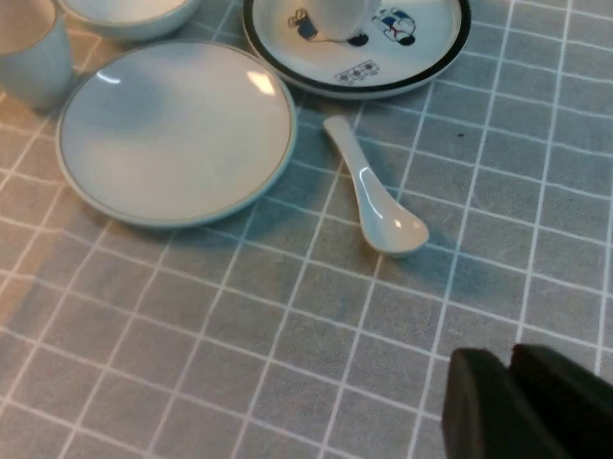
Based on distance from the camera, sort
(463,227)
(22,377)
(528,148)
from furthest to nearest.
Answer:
(528,148) → (463,227) → (22,377)

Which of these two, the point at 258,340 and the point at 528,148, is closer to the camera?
the point at 258,340

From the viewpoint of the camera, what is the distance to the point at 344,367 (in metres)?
0.366

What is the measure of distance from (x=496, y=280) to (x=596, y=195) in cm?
10.8

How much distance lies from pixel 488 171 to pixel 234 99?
20.6 cm

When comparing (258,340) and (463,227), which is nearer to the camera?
(258,340)

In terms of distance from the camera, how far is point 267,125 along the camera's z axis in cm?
45.1

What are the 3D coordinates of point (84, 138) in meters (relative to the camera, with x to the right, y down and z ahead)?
(-0.171, -0.071, 0.444)

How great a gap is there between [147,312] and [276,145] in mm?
156

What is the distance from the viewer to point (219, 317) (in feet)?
1.257

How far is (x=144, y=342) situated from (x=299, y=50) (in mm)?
279

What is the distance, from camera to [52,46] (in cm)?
42.4

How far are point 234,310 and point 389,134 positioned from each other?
18.8 centimetres

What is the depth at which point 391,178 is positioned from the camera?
44.1cm

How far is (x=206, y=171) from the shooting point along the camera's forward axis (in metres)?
0.436

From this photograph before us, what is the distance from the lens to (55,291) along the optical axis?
39.2 centimetres

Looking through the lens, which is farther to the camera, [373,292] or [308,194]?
[308,194]

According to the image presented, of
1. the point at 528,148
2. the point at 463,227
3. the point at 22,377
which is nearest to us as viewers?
the point at 22,377

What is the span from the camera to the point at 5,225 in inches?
16.47

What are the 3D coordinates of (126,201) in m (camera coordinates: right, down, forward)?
(-0.130, -0.021, 0.416)

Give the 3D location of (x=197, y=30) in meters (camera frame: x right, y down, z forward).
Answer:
(-0.098, -0.178, 0.521)

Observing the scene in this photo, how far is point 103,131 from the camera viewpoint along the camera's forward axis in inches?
17.71

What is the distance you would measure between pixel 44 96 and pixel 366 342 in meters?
0.316
